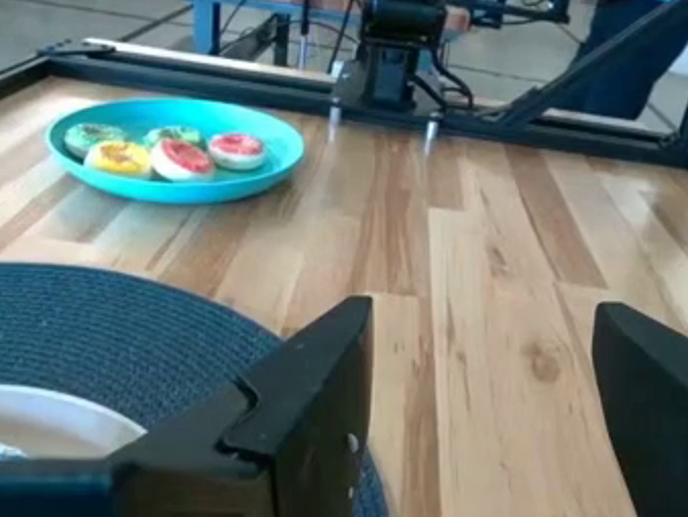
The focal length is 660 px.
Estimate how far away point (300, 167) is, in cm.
60.5
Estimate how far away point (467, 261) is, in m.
0.497
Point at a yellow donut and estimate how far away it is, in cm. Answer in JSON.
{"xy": [115, 155], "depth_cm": 51.4}
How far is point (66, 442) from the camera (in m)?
0.258
